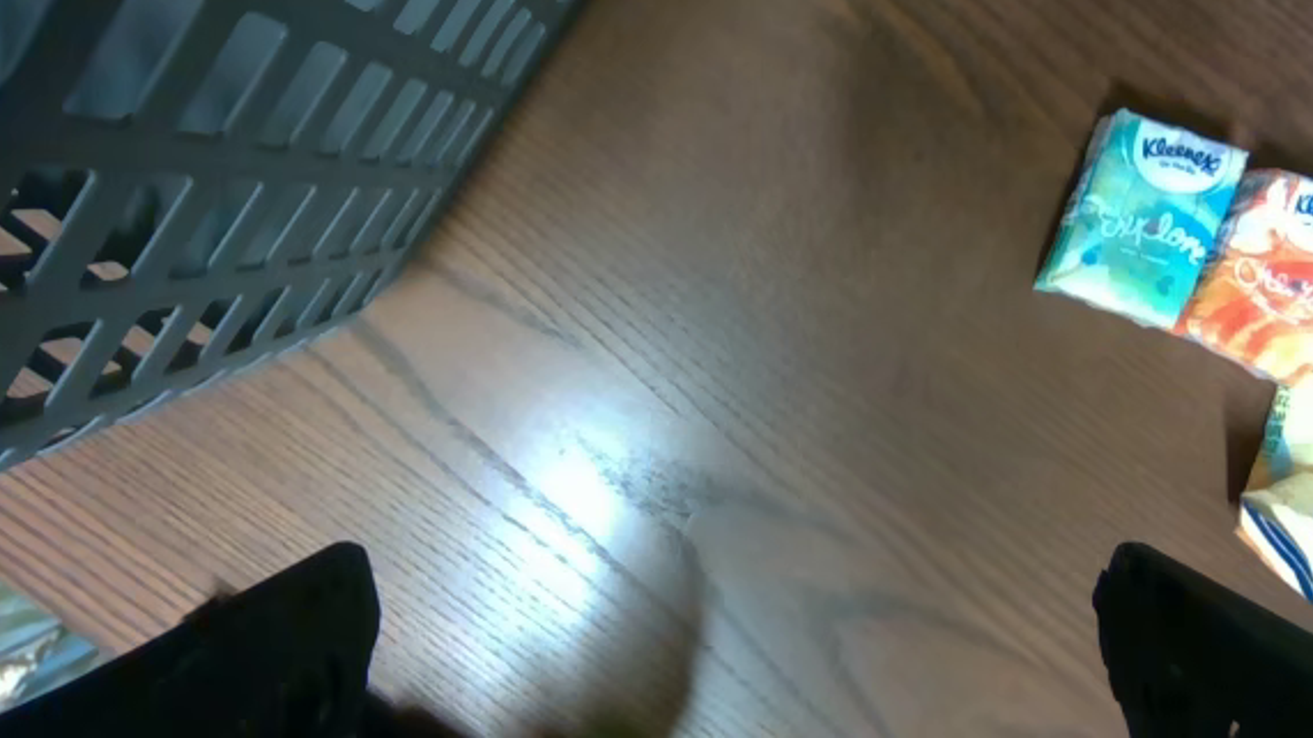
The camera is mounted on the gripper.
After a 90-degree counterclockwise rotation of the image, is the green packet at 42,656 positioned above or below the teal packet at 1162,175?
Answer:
below
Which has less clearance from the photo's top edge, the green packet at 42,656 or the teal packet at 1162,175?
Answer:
the teal packet
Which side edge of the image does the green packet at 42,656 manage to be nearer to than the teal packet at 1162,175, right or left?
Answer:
left
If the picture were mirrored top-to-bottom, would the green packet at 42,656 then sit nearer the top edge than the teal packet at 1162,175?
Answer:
yes
